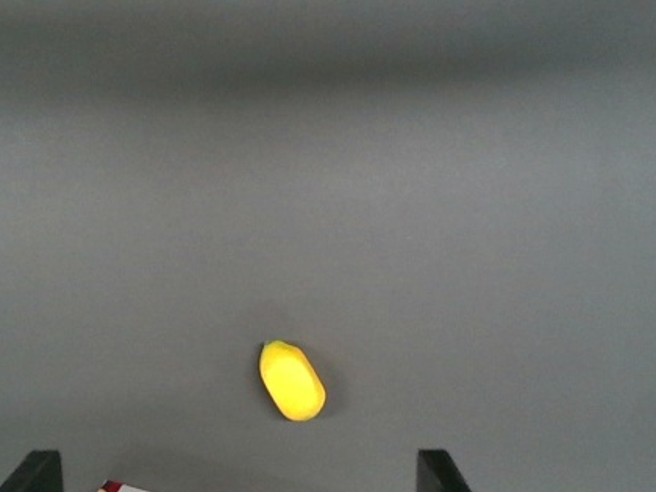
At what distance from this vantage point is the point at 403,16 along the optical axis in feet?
1.97

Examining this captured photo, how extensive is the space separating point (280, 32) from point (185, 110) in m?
0.12

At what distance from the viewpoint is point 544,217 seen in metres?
0.61

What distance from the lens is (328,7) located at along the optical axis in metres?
0.60

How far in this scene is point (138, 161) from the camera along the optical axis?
0.59 meters

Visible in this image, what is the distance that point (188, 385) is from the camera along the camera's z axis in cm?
60.3

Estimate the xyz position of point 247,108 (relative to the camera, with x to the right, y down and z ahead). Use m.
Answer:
(-0.078, -0.134, 0.597)

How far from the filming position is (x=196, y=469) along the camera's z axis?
0.60 meters

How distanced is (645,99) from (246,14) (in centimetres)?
38.6

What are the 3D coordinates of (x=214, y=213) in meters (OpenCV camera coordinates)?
(-0.111, -0.032, 0.600)

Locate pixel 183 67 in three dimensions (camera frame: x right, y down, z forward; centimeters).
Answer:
(-14.1, -17.4, 59.4)

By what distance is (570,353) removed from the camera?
2.028ft

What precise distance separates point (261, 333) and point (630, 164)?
385 mm

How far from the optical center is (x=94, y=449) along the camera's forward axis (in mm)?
603

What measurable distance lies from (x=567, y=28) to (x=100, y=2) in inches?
17.58

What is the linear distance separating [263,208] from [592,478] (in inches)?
16.17

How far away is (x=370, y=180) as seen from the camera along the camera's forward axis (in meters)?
0.60

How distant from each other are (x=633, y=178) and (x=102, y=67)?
520 mm
